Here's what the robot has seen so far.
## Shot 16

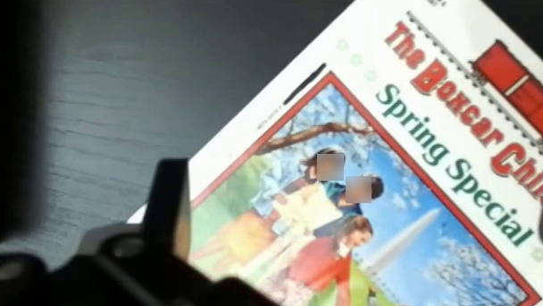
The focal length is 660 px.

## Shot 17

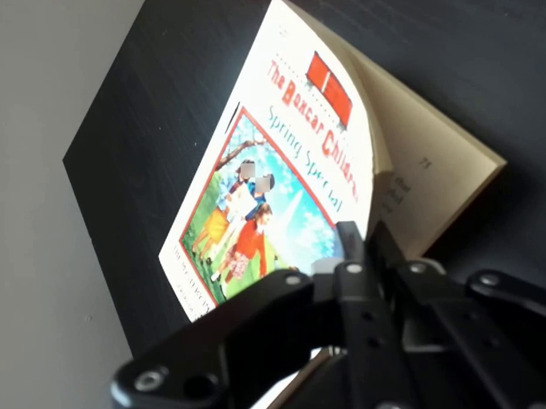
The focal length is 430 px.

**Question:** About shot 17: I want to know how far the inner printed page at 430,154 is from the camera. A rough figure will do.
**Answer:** Around 192 mm

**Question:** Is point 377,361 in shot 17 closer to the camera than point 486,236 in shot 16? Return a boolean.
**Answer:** True

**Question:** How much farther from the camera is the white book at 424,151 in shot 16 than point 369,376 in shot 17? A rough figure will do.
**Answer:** 164 mm

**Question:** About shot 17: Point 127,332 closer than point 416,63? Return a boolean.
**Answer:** False

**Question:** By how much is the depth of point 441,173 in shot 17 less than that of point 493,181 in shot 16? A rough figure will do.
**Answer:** 48 mm

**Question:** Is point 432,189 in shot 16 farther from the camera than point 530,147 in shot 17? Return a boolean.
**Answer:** True

